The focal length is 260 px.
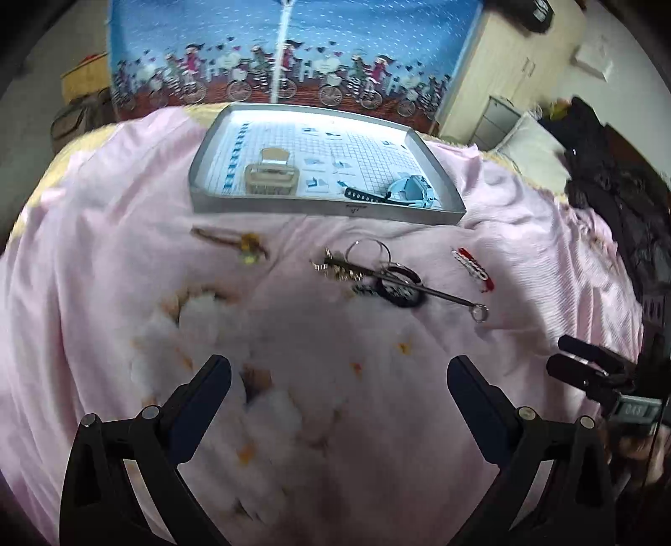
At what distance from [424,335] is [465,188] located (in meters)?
0.325

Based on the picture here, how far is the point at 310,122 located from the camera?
0.392 m

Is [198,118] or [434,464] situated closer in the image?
[434,464]

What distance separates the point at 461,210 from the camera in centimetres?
31.8

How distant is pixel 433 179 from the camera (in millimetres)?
379

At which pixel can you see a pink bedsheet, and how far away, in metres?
(126, 261), 0.174 metres

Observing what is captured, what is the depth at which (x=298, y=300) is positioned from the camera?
0.214 metres

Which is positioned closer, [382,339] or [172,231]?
[382,339]

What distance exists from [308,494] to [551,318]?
14.50 inches

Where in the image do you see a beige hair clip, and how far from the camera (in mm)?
(271, 175), 260 mm

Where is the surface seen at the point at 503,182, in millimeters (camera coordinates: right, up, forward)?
(370, 223, 454)

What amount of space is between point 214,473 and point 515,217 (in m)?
0.534

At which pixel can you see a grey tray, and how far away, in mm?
(327,209), 274 mm

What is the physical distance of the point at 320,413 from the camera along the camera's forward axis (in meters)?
0.137

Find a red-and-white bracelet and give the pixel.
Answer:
[472, 265]

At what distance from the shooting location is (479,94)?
894 millimetres

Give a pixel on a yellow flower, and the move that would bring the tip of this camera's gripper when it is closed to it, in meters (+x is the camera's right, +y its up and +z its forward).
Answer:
(239,245), offset (-0.093, 0.071, 0.101)

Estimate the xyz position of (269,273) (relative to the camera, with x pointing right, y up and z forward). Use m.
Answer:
(-0.061, 0.009, 0.226)

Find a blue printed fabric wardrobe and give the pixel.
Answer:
[289, 51]

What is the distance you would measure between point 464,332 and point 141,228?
0.334 m

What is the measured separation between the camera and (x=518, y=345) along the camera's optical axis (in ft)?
0.741

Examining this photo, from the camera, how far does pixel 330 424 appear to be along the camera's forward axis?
134mm

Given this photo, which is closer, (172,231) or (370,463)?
(370,463)
